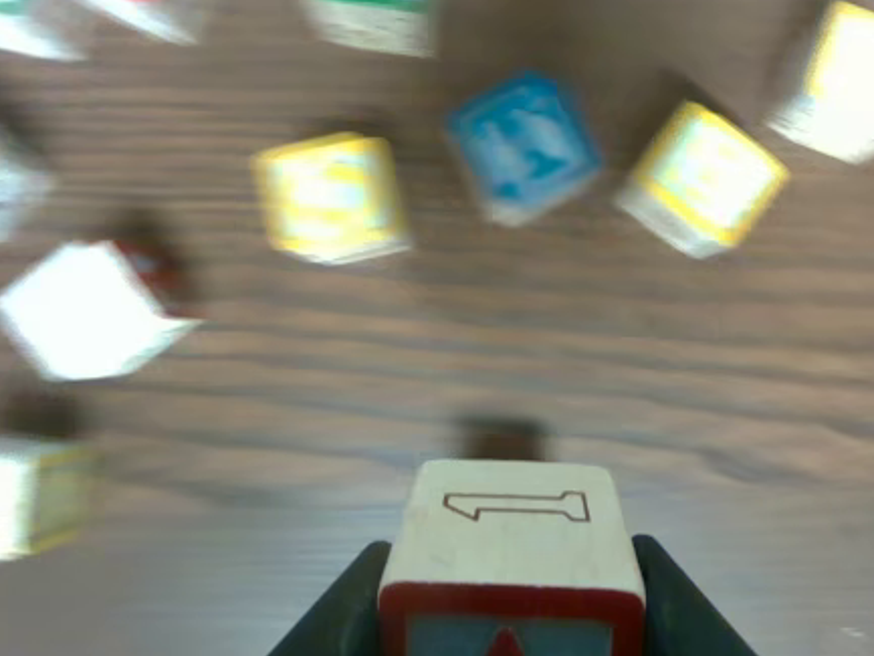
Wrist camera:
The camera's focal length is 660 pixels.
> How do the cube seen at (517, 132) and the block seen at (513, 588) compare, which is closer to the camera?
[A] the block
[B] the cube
[A]
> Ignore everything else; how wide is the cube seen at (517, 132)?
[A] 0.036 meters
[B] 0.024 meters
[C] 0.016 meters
[A]
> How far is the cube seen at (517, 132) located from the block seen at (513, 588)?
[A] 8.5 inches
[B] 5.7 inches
[B]
